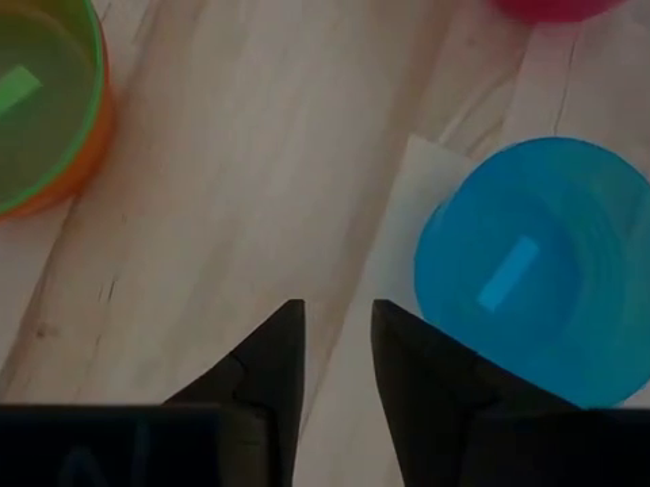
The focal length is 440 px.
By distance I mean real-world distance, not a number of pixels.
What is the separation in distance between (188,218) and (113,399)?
0.091 m

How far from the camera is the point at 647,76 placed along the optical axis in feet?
0.890

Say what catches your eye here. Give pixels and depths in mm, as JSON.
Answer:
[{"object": "blue bowl", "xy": [550, 271], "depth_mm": 244}]

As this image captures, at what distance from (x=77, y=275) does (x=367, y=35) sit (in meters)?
0.188

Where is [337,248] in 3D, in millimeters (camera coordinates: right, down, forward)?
(6, 2, 222)

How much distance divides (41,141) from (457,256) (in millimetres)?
209

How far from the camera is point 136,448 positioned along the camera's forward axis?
1.35 inches

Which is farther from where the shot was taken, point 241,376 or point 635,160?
point 635,160

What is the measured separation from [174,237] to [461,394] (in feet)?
0.561

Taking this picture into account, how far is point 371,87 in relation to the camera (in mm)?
232

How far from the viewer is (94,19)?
0.509ft

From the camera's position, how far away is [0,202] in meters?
0.185

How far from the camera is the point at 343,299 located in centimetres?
22.2

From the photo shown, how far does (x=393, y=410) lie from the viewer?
88mm

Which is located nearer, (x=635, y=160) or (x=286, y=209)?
(x=286, y=209)

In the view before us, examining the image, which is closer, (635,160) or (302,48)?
(302,48)

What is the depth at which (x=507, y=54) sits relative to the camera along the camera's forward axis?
0.824 feet

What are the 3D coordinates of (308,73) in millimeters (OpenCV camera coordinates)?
(-9, -87, 225)
